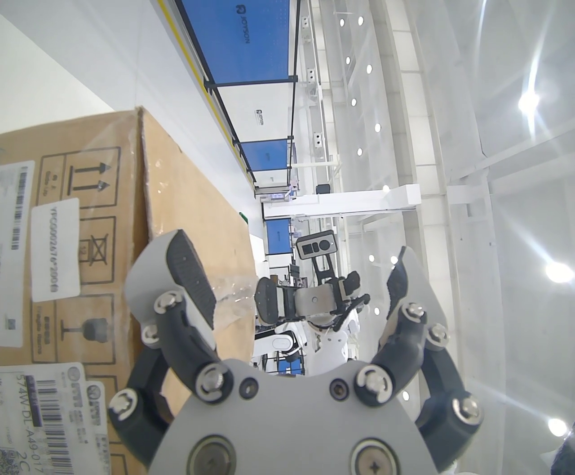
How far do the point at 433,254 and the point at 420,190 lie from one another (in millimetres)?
1455

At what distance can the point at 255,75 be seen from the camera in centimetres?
244.8

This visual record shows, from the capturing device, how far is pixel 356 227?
7.313m

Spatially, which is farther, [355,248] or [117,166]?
[355,248]

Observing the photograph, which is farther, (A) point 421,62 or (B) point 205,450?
(A) point 421,62

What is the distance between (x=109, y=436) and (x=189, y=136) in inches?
95.51

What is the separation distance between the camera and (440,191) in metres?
4.796

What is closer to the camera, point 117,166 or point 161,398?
point 161,398

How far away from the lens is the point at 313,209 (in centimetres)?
619.3

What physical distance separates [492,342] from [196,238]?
212.16 inches

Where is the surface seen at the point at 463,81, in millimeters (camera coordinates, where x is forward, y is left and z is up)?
(3921, -3345, 3085)

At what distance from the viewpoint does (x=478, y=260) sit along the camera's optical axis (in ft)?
13.145

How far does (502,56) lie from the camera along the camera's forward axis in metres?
3.091

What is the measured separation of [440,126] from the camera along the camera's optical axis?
15.219 ft

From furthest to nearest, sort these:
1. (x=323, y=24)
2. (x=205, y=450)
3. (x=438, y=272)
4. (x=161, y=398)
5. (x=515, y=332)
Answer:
(x=323, y=24) > (x=438, y=272) > (x=515, y=332) > (x=161, y=398) > (x=205, y=450)

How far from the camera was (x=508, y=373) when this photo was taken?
332.3 centimetres

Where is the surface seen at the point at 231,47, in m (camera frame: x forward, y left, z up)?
(2.086, 0.637, 1.930)

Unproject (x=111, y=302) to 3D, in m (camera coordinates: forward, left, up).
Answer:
(0.098, 0.087, -0.031)

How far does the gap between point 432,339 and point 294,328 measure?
1.980 metres

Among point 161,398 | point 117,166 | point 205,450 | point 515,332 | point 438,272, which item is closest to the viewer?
point 205,450

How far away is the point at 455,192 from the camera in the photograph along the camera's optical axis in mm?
4399

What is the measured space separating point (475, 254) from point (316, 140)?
5.287 metres

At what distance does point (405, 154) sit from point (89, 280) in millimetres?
6297
